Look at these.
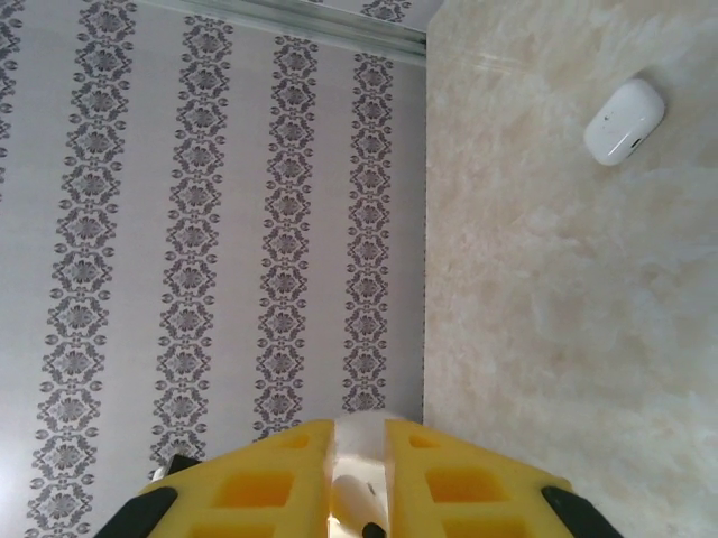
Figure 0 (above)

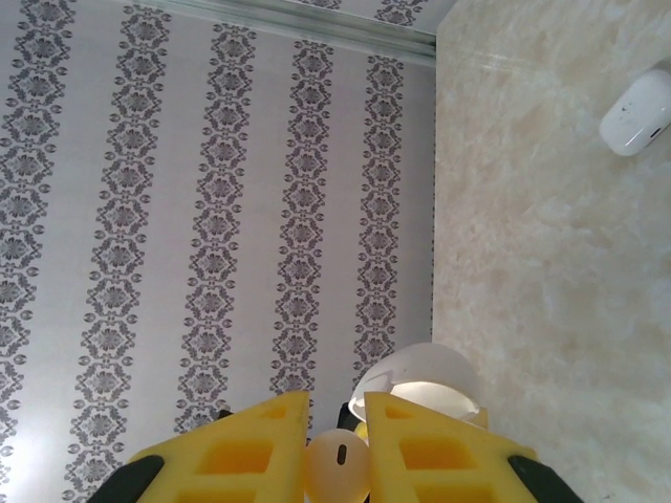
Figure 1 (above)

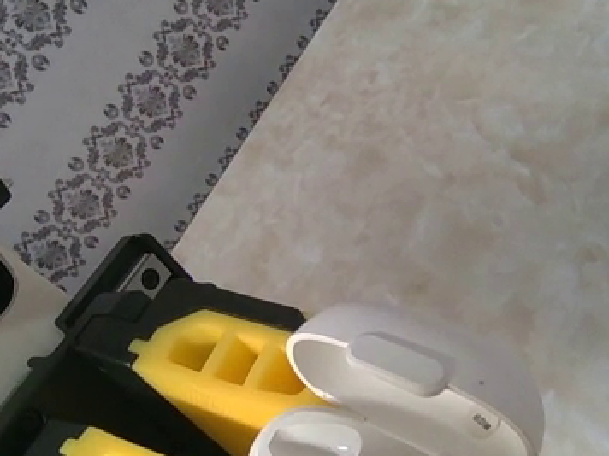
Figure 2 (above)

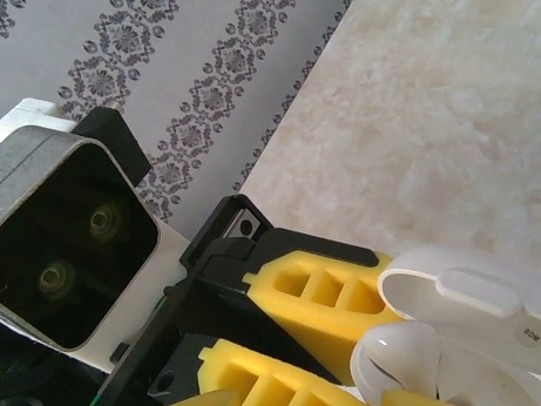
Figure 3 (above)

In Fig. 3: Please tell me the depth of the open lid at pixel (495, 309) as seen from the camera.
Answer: Around 8.3cm.
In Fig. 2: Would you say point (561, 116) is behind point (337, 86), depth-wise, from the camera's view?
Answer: No.
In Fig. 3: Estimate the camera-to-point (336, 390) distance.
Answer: Around 10.7cm.
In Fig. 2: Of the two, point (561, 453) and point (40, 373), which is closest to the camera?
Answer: Point (40, 373).
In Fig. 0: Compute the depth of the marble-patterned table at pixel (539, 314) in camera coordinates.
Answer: Around 42.6cm.
